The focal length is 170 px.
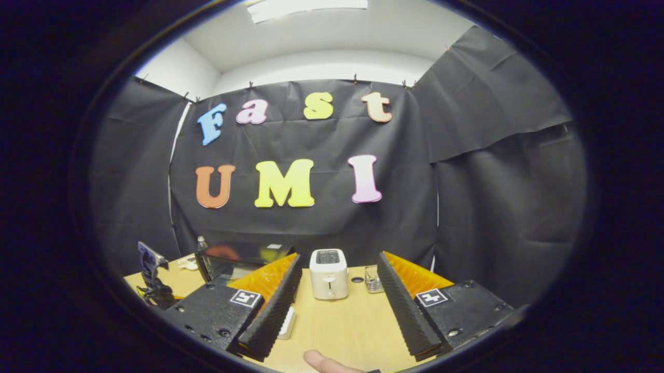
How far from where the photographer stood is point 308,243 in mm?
877

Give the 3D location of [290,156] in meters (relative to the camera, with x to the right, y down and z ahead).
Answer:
(-0.251, -0.225, 0.927)

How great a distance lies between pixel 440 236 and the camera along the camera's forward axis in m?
0.85

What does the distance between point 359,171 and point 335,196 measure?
209 mm

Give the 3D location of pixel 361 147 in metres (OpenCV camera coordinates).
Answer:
(0.163, -0.287, 0.944)

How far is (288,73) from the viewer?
979 millimetres

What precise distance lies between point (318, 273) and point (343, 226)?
1.528 feet

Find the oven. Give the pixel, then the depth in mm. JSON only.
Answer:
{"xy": [240, 259], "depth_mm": 439}

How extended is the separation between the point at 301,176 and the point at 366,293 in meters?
0.74

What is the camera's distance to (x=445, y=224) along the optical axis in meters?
0.81

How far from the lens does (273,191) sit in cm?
89.7

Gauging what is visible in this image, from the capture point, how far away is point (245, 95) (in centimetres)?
90.5

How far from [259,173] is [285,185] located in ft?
0.61

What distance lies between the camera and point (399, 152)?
0.94 metres

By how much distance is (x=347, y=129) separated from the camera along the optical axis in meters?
0.94
